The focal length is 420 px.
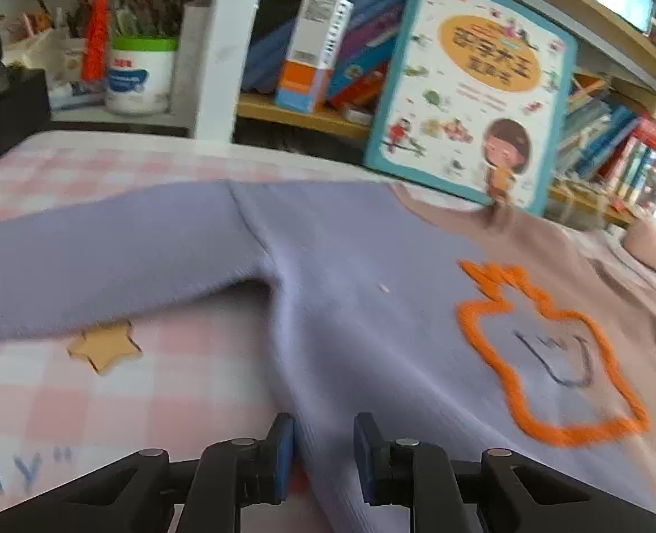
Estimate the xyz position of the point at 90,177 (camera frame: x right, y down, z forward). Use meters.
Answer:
(-0.198, -0.080, 0.311)

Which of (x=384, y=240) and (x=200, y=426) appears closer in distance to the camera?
(x=200, y=426)

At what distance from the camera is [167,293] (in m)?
0.20

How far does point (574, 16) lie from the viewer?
1.574 ft

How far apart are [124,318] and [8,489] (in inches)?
3.98

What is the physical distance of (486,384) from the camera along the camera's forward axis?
19.4 centimetres

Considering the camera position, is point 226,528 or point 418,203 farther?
point 418,203

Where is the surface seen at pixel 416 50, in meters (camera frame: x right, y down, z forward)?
(0.102, -0.255, 0.442)

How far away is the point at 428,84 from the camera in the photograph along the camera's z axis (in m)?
0.45

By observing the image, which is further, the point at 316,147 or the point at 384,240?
the point at 316,147

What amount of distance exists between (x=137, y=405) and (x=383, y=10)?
0.51 metres

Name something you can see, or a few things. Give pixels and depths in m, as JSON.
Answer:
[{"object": "two-tone sweater", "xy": [369, 293], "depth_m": 0.226}, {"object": "orange-outlined motif", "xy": [545, 350], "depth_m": 0.247}, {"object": "pink-and-white checked sheet", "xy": [41, 412], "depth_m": 0.135}, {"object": "lavender sleeve", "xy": [58, 265], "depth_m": 0.198}]

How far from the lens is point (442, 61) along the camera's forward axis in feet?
1.47

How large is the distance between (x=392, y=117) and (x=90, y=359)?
40.1 cm

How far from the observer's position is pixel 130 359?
173mm

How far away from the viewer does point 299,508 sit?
126mm

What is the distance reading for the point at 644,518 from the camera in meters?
0.05

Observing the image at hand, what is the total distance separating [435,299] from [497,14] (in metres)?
0.42
